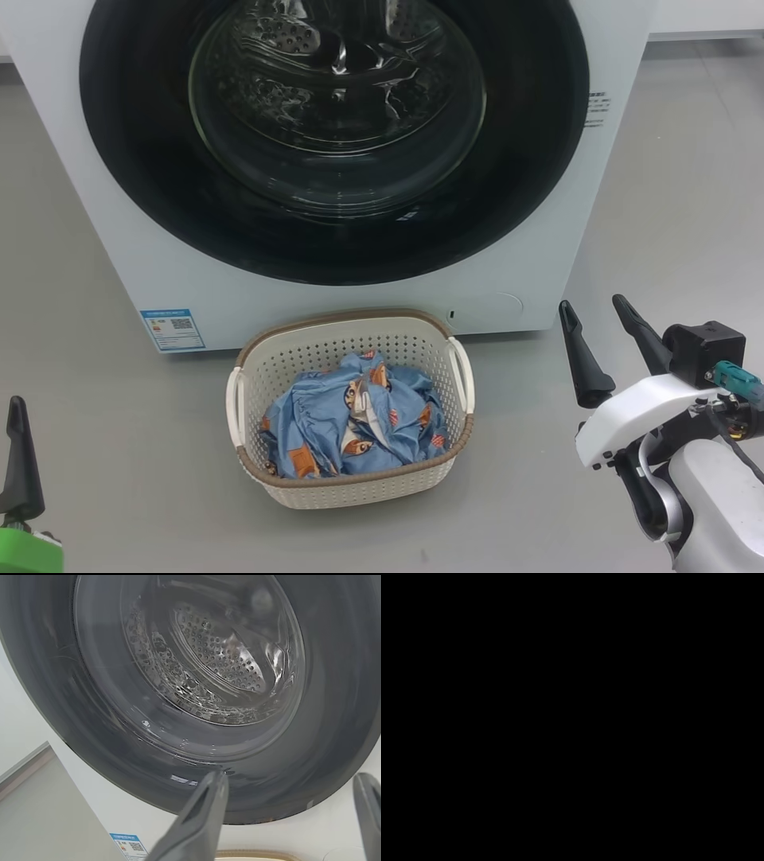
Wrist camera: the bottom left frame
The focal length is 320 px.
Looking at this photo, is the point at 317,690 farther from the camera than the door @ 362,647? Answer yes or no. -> Yes.
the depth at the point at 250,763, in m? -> 0.43 m.
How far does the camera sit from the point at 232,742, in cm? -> 45 cm.
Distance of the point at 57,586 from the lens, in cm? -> 41 cm.
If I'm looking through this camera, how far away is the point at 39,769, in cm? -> 138 cm.
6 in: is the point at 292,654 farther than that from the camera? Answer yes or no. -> Yes.
